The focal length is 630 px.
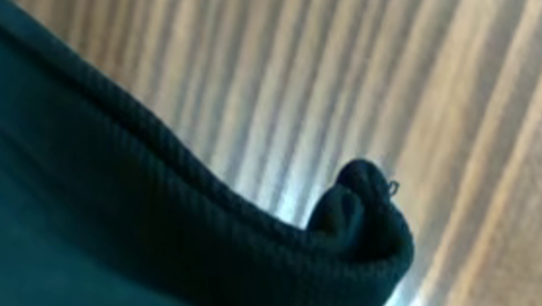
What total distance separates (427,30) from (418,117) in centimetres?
2.6

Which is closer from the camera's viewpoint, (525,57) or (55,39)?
(55,39)

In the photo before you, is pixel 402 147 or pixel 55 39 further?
pixel 402 147

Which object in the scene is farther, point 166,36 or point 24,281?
point 24,281

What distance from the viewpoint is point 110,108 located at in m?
0.16

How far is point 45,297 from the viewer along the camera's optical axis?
0.18 m

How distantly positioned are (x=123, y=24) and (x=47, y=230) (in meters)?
0.06

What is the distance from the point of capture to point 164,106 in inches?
6.71

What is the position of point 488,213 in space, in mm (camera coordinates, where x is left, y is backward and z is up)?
(-70, -202, -19)

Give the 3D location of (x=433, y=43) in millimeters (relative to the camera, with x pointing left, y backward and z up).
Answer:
(-46, -175, 31)

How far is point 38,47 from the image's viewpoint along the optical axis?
15.7 cm

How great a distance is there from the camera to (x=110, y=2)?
0.16 metres

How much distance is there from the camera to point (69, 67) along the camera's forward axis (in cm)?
15.8

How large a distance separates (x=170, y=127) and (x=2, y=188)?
4.6 centimetres

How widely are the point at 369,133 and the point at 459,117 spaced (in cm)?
2.8

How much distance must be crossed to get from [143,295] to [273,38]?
78mm

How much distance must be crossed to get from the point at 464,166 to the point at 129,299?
105 mm

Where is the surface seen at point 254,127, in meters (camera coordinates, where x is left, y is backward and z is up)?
(0.004, -0.177, 0.007)

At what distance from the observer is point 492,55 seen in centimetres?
17.9

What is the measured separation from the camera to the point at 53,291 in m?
0.18

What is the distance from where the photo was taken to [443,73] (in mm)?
179
